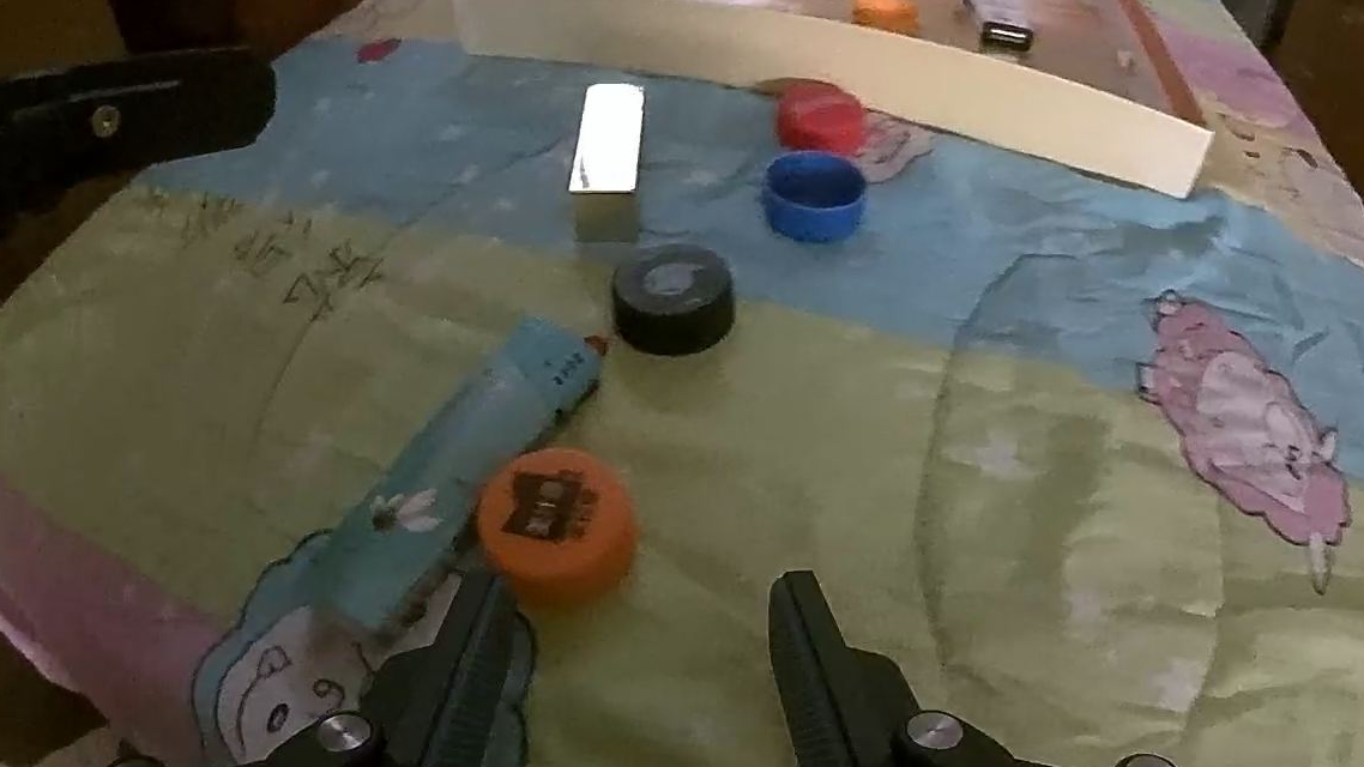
If the wrist camera were rolled a half turn about its viewing axis before the shot, which side of the red cap at x=822, y=115 would the orange lid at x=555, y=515 appear on, right or left?
=> Right
Viewing this photo the right way up, on which side of the red cap at x=822, y=115 does the orange lid appear: right or left?
=> Left
